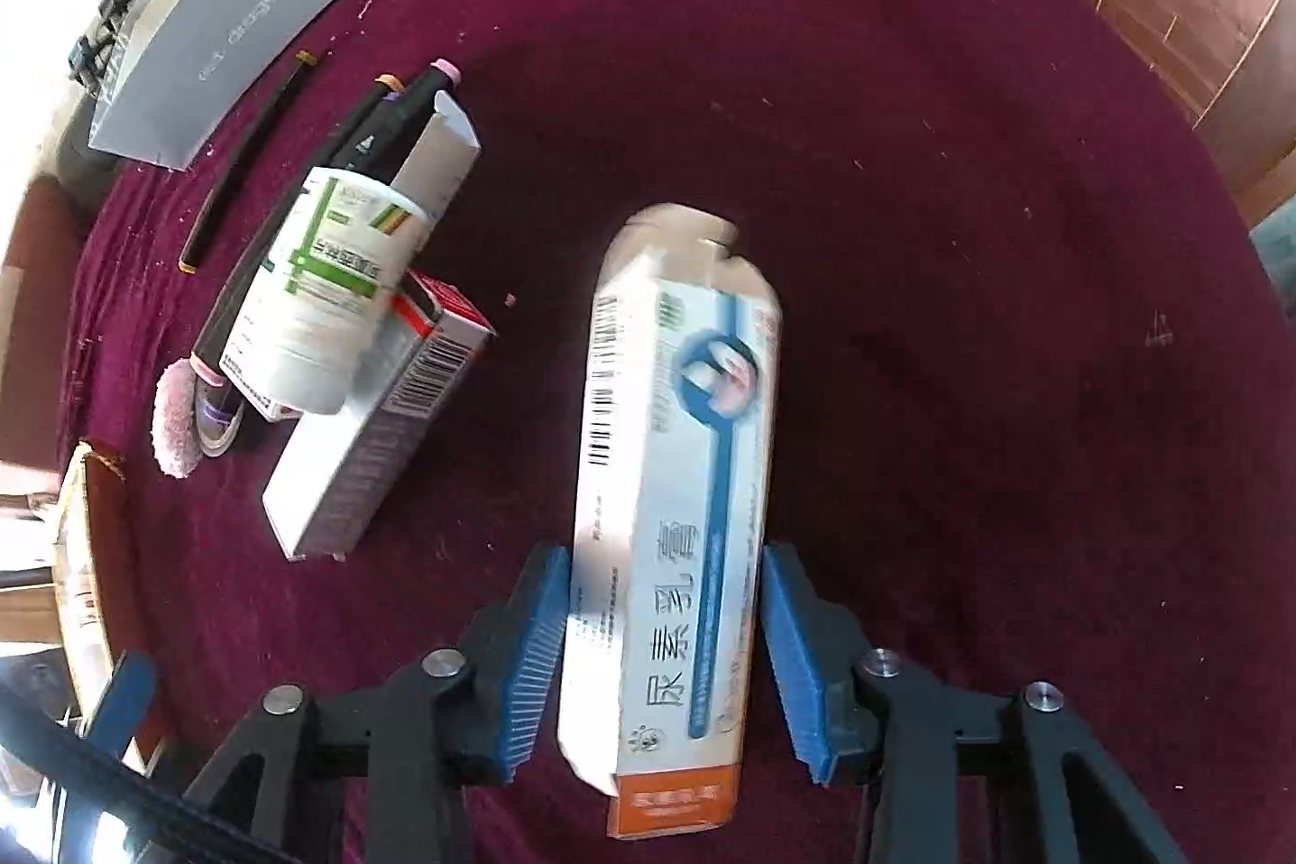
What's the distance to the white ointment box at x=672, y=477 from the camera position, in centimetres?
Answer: It's about 10.7 cm away.
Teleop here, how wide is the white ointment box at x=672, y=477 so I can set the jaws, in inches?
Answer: Around 1.5 in, I'd say.
